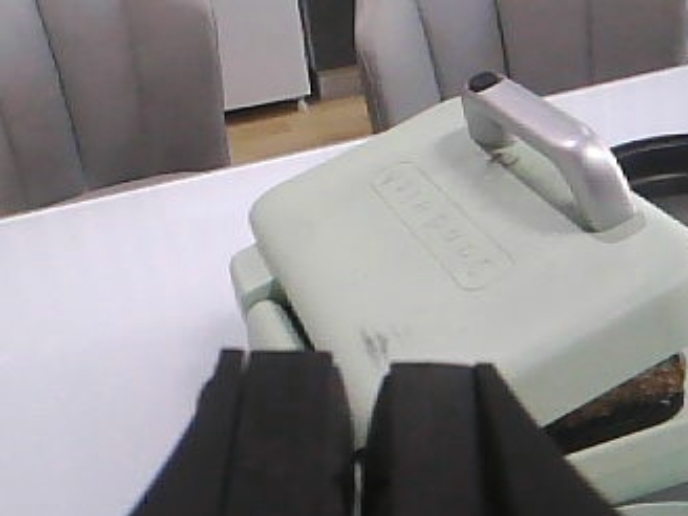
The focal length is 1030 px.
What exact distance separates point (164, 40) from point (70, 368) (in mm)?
1141

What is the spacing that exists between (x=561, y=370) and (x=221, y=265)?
40.3 cm

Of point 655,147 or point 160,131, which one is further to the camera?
point 160,131

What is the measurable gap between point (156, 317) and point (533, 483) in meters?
0.639

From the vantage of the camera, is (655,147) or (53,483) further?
(655,147)

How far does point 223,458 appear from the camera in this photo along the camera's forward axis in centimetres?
9.5

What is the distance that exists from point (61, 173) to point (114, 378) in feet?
3.898

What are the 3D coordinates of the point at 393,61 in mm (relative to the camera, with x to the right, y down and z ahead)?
(66, -264, 1367)

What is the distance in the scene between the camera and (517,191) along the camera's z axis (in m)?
0.501

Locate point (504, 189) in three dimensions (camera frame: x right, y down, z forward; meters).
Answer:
(0.080, -0.034, 0.507)

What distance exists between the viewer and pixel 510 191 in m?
0.504

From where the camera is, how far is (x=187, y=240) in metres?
0.823

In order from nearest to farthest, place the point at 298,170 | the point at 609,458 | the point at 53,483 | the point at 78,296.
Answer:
the point at 609,458 < the point at 53,483 < the point at 78,296 < the point at 298,170

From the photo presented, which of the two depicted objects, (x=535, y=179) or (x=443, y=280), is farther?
(x=535, y=179)

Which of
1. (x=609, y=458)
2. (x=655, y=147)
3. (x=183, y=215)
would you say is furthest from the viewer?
(x=183, y=215)

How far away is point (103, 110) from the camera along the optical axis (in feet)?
5.807

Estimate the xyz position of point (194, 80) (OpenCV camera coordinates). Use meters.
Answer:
(-0.253, -0.299, 1.724)

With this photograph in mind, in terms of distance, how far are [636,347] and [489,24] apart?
1130mm

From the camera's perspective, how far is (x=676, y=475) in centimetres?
45.2

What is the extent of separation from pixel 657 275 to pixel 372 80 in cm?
97.2

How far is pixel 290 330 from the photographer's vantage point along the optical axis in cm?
52.3

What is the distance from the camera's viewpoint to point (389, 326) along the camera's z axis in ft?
1.489

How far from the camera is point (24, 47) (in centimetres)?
168.9
